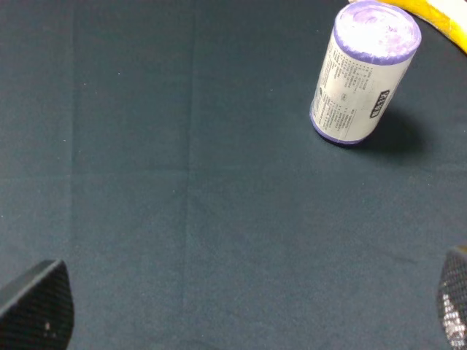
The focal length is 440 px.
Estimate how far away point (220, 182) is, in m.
0.393
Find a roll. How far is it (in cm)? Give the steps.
Pixel: (363, 73)
Edges: (325, 54), (395, 90)
Apparent size = sqrt((395 - 325)^2 + (90 - 54)^2) = 79 px
Real size ≈ 6.4 cm
Depth = focal length * real size / apparent size = 440 * 6.4 / 79 = 35.6 cm
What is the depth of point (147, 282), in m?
0.345
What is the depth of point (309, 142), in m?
0.420
